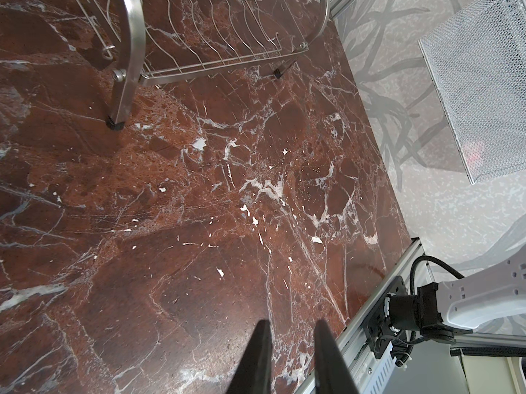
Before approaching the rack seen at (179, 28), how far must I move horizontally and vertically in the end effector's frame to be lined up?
The gripper should go 6.4 inches left and 5.1 inches up.
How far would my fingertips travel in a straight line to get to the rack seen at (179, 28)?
The rack seen at (179, 28) is 16.2 inches away.
